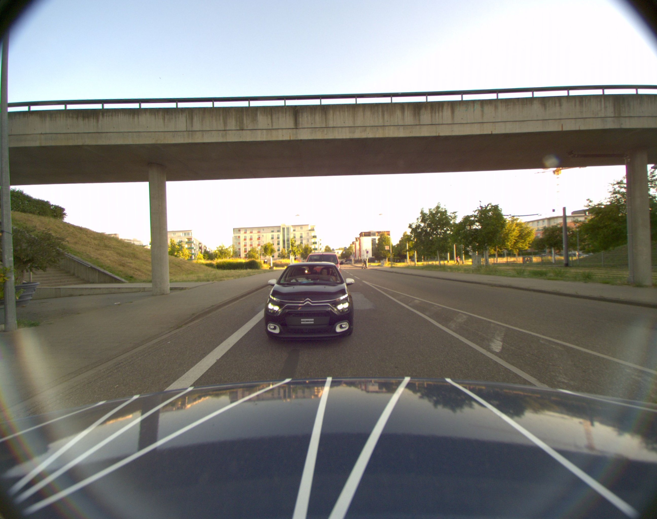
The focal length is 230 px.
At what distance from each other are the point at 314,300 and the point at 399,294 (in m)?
6.92

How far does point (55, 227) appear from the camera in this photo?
17906mm

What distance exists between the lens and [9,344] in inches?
181

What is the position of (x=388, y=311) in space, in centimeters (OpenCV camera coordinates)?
(181, 153, 716)

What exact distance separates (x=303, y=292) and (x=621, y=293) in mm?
12662

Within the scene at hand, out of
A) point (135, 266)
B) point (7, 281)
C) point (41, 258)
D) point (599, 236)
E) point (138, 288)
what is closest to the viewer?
point (7, 281)

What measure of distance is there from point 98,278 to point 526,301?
22.5m

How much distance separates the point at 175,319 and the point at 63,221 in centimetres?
2465

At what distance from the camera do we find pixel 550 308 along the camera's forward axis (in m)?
7.27

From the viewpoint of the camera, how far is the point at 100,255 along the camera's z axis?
1732 cm

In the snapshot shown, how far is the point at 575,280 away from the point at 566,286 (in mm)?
1771

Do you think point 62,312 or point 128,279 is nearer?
point 62,312

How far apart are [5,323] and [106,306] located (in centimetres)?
371

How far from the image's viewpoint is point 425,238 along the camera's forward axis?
2921 centimetres

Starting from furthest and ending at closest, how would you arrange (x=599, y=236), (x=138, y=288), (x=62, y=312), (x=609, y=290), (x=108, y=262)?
1. (x=599, y=236)
2. (x=108, y=262)
3. (x=138, y=288)
4. (x=609, y=290)
5. (x=62, y=312)

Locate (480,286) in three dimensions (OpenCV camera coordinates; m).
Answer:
(8.34, 1.38, 12.78)

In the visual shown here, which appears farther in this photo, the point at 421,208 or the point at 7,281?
the point at 421,208

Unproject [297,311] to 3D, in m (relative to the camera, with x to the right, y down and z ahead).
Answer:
(-0.55, 0.83, 3.90)

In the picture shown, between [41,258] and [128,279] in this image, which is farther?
[128,279]

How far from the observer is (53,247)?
880 cm

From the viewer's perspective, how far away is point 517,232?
143 feet

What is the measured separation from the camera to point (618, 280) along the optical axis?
41.8 ft

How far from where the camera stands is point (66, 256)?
9470 millimetres
